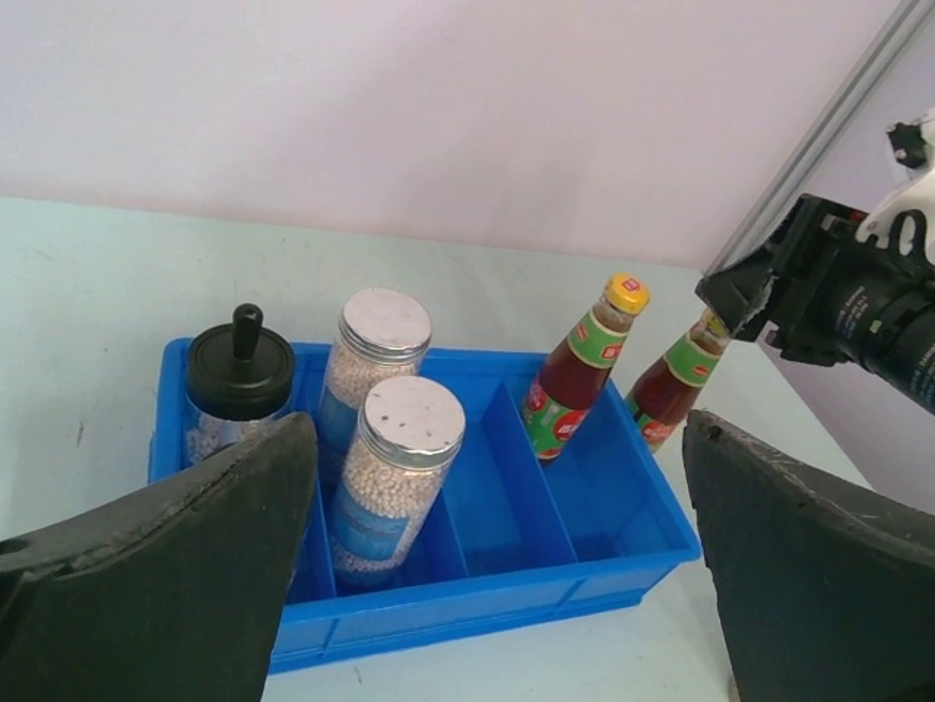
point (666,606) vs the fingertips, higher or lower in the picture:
Lower.
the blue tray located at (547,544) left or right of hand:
Right.
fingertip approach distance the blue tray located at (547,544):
10.3 cm.
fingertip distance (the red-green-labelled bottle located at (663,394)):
39.8 cm.
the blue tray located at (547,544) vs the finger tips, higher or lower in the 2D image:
Lower.
